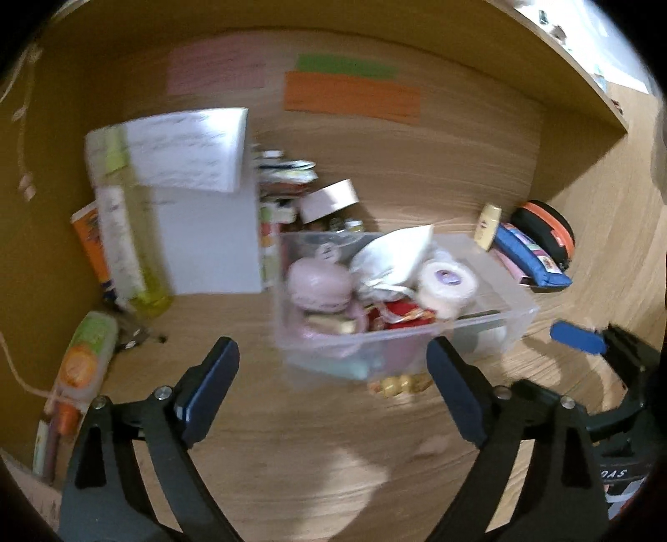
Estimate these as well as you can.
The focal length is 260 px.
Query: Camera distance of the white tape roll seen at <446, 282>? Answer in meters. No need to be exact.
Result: 0.24 meters.
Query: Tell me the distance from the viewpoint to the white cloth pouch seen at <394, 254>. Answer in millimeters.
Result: 255 millimeters.
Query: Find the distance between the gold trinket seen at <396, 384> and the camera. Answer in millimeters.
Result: 201 millimeters.
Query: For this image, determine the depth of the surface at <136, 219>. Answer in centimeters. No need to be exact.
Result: 20 centimeters.
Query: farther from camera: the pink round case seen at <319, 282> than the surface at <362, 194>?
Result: No.
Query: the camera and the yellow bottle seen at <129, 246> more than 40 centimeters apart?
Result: No.
